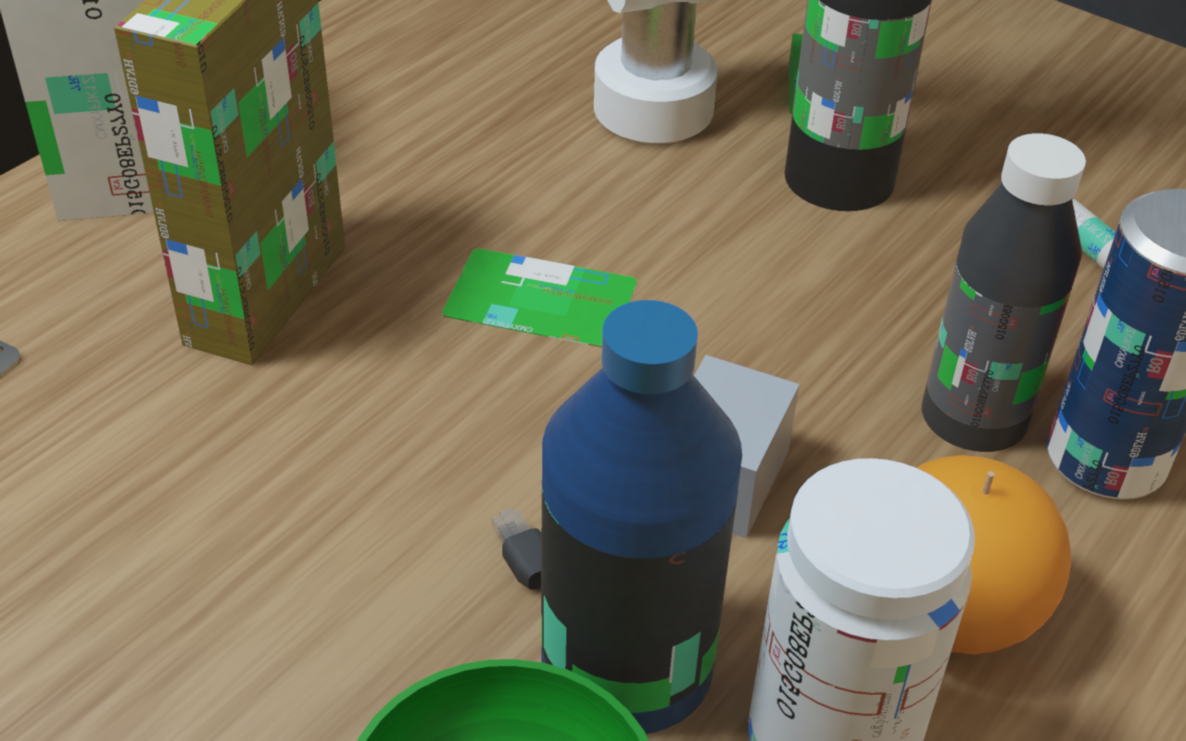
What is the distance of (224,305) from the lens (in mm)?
695

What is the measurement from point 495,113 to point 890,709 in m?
0.471

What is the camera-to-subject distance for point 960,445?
27.19 inches

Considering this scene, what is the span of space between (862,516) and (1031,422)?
0.791ft

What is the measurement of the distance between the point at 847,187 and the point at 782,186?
0.040 metres

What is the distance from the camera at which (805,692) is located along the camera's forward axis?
1.689ft

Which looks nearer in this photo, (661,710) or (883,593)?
(883,593)

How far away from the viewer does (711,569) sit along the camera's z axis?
1.730ft

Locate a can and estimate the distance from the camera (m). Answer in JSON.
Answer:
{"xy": [1129, 359], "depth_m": 0.616}

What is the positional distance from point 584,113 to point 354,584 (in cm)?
35.4

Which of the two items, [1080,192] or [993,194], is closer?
[993,194]

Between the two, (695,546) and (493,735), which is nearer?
(695,546)

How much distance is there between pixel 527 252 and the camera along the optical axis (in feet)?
2.571

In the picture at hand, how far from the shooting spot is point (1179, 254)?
0.582m

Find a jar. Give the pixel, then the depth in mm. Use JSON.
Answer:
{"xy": [862, 606], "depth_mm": 477}

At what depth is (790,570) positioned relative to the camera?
1.636ft

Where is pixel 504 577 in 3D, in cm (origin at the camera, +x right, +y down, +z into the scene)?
(-3.6, 8.5, 63.1)

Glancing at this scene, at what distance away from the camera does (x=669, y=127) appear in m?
0.843

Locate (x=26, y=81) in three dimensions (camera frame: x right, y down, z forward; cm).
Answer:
(-27.0, -13.8, 73.4)
